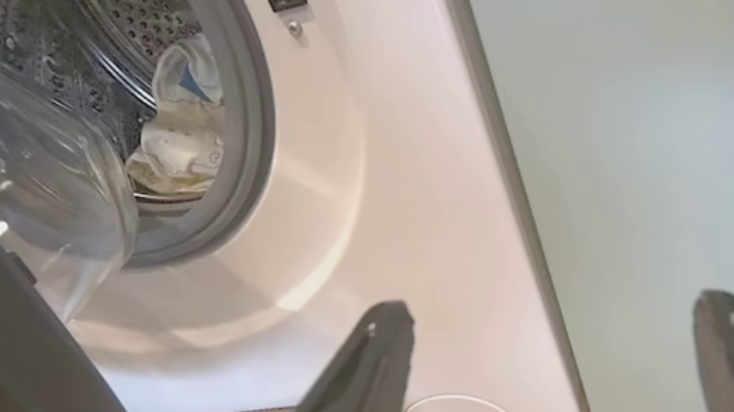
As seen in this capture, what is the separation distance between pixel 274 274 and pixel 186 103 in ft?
0.660

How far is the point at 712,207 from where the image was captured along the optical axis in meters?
0.410

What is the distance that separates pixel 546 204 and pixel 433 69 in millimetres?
114

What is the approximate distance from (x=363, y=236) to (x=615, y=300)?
186 mm

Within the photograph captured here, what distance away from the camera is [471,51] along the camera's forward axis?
0.408 metres

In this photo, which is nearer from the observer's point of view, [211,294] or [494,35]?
[494,35]

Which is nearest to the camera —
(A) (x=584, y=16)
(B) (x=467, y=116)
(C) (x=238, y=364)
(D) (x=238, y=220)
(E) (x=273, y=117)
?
(A) (x=584, y=16)

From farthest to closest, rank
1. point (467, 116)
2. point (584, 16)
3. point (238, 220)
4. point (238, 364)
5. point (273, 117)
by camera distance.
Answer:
point (238, 364) → point (238, 220) → point (273, 117) → point (467, 116) → point (584, 16)

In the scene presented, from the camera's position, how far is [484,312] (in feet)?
1.683

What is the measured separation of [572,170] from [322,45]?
17.3 cm

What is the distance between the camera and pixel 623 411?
534mm

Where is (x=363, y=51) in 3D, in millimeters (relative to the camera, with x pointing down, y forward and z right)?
(-90, 422, -1)

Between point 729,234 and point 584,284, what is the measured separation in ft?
0.354

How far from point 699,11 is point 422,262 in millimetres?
254

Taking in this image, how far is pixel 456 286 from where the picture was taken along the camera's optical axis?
0.506m

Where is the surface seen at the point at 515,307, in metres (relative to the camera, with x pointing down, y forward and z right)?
(0.076, 0.502, 0.108)

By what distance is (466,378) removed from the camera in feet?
1.838

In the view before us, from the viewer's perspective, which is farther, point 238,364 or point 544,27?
point 238,364

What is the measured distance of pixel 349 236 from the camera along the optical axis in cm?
50.8

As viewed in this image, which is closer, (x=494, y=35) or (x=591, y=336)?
(x=494, y=35)

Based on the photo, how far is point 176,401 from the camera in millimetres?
677

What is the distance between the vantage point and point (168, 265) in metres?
0.600

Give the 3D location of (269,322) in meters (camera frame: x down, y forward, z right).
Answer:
(0.094, 0.585, -0.074)
